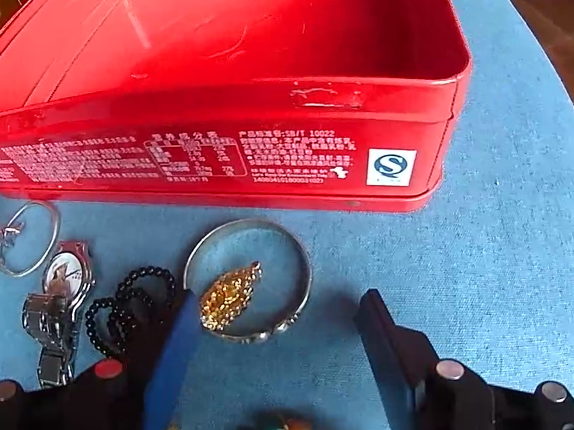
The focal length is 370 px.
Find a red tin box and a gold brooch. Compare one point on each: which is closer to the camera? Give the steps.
Red tin box: at (264, 53), depth: about 20.6 cm
Gold brooch: at (226, 299), depth: about 13.3 cm
Compare the depths: 13.3 < 20.6
Closer to the camera: gold brooch
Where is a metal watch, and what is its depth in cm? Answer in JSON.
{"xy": [48, 315], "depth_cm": 12.1}
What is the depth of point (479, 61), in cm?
18.2
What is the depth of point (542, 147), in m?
0.148
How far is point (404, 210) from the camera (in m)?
0.141
